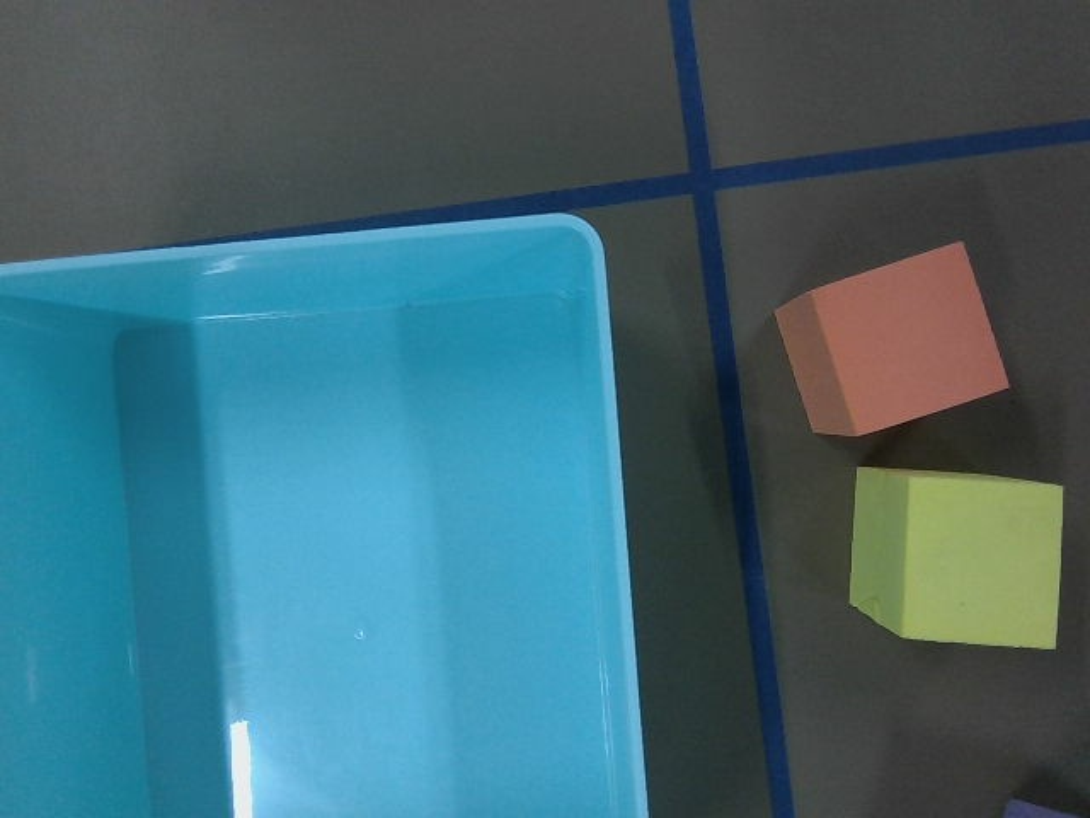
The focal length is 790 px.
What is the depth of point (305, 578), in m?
0.370
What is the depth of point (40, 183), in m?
0.377
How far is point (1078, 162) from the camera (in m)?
0.362
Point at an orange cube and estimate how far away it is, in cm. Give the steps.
Position in the image: (891, 345)
Edge pixels: (867, 273), (914, 418)
Apparent span = √((914 - 867)² + (418 - 273)²) = 152 px
Real span ≈ 6.0 cm
Depth = focal length × real span / apparent span = 790 × 6.0 / 152 = 31.2 cm
